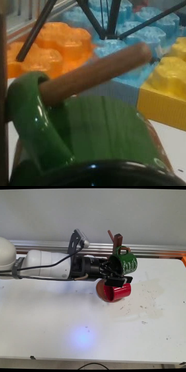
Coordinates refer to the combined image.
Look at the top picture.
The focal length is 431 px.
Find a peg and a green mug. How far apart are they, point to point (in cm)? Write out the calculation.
Peg: pixel (96, 74), depth ≈ 17.2 cm
Green mug: pixel (104, 145), depth ≈ 18.3 cm
Gap in the image plane ≈ 2.9 cm
Depth gap = 18.3 − 17.2 = 1.1 cm
Total distance = √(gap in the image plane² + depth gap²) = √(2.9² + 1.1²) = 3.1 cm
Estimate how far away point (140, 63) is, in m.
0.171
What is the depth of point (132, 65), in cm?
17.1
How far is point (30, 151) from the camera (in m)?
0.172
